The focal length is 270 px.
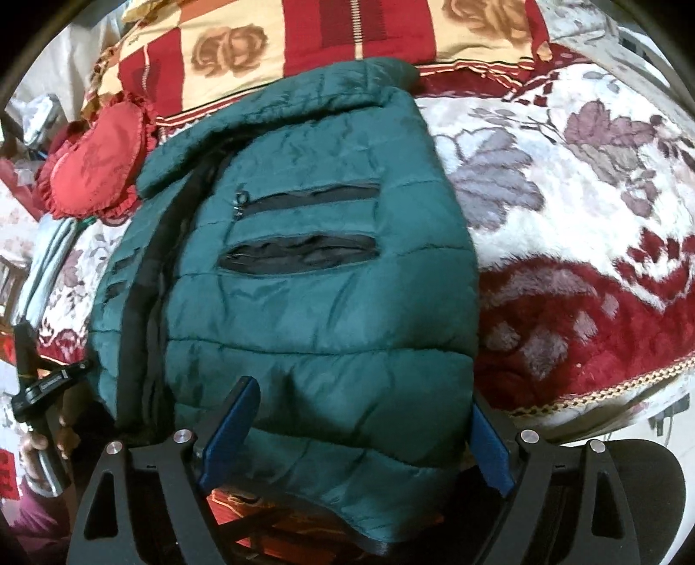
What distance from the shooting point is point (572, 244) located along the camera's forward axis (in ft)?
0.413

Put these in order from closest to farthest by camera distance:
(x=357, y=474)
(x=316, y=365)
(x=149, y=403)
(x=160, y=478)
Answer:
(x=160, y=478) → (x=357, y=474) → (x=316, y=365) → (x=149, y=403)

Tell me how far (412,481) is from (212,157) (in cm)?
35.3

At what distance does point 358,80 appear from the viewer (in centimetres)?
21.6

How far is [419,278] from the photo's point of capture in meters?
0.110

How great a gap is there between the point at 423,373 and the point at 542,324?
0.273 ft

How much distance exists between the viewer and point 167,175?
0.279 metres

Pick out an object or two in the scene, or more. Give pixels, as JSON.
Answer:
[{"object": "red frilled cushion", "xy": [95, 160]}]

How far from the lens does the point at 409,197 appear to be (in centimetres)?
13.4

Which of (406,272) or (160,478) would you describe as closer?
(160,478)

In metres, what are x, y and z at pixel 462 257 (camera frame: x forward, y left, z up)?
(0.109, -0.049, 0.021)

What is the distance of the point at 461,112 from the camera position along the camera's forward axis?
22.7cm

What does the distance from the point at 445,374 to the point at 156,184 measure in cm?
42.7

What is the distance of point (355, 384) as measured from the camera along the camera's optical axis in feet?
0.341

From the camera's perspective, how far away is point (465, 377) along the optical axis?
0.091m

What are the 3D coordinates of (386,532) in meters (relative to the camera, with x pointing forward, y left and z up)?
(0.079, -0.015, -0.092)

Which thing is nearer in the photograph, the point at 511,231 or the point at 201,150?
the point at 511,231

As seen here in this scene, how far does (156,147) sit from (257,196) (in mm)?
586
